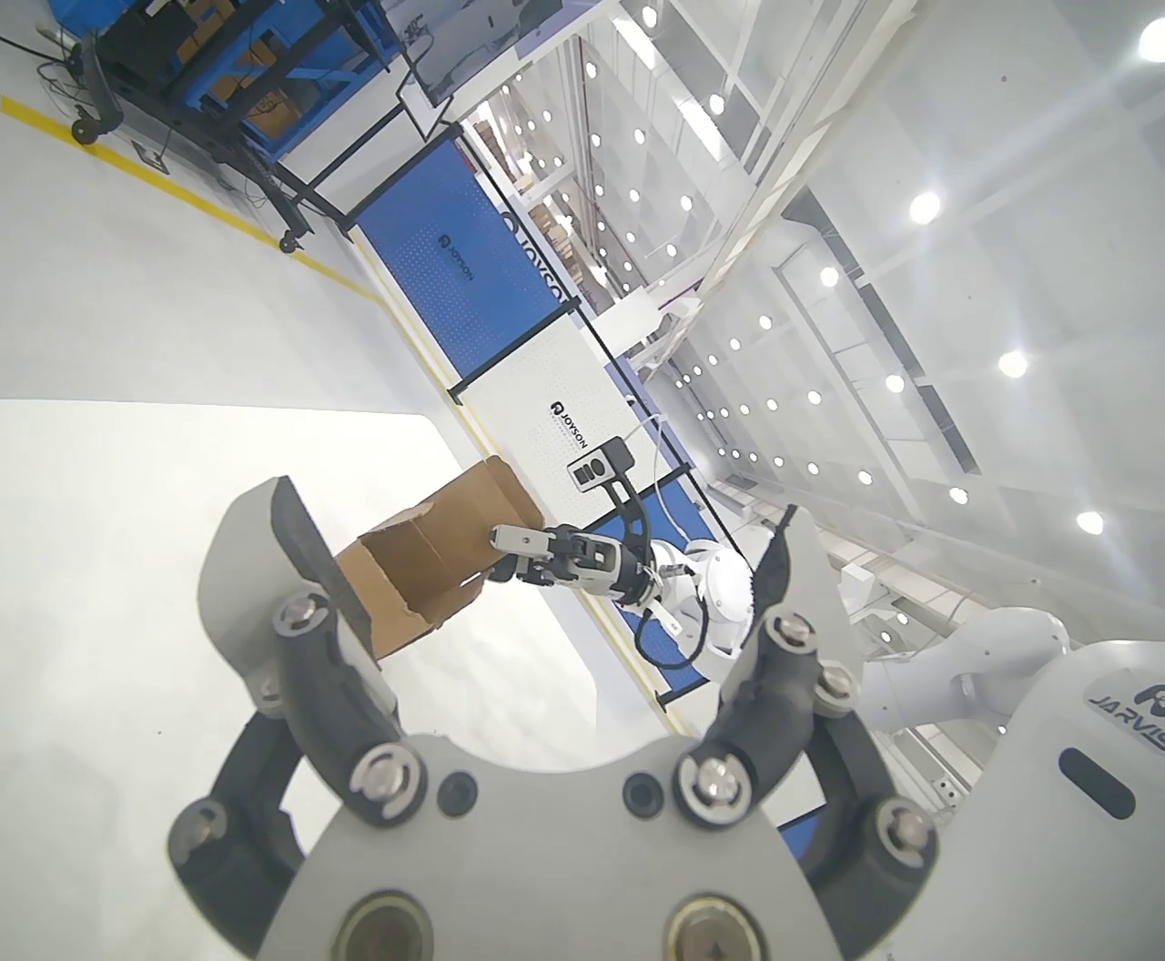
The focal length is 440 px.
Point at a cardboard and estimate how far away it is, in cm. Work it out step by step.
Pixel: (422, 565)
Edges: (410, 508), (469, 603)
Size in pixels = sqrt((469 - 410)^2 + (603 - 508)^2) = 112 px
Real size ≈ 8.7 cm
Distance from the camera = focal length * real size / size in pixels = 440 * 8.7 / 112 = 34.2 cm
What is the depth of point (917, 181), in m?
3.107
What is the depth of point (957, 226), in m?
3.069
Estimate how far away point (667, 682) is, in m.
3.326
